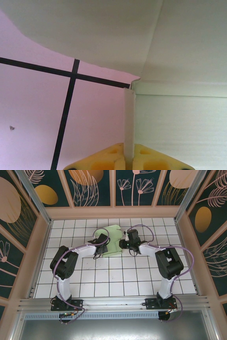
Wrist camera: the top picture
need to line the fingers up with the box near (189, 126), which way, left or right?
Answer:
It's right for the box near (189, 126).
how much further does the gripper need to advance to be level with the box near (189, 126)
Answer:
Still 2.3 centimeters.
